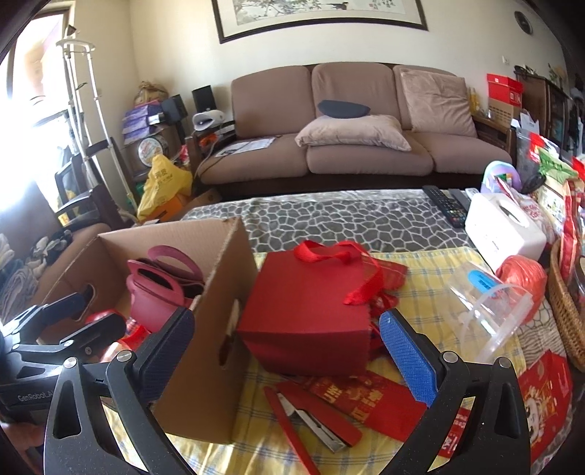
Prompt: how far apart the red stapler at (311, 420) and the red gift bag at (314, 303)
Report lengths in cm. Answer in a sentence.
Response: The segment joining the red stapler at (311, 420) and the red gift bag at (314, 303) has a length of 13.4 centimetres.

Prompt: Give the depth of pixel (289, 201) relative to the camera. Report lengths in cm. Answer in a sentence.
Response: From where the picture was taken, pixel (289, 201) is about 61.1 centimetres away.

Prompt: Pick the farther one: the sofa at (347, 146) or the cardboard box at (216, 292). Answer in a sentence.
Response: Comparing how far the sofa at (347, 146) and the cardboard box at (216, 292) are from the camera, the farther is the sofa.

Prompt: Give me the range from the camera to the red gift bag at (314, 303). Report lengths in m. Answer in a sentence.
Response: The depth of the red gift bag at (314, 303) is 0.204 metres.

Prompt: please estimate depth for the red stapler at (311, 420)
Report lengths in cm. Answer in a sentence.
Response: The camera sees the red stapler at (311, 420) at a depth of 18.3 centimetres.

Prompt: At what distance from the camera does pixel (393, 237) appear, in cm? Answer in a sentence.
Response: The distance between the lens and pixel (393, 237) is 42.5 centimetres.

